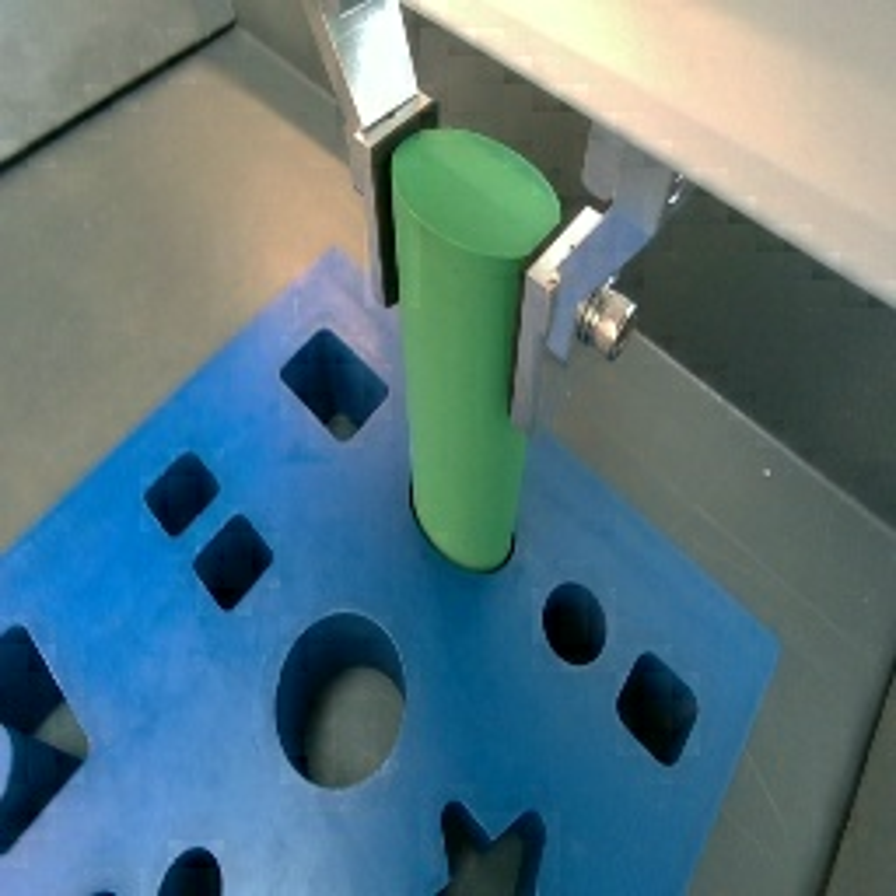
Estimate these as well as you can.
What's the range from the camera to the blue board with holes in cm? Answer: Roughly 19.0 centimeters.
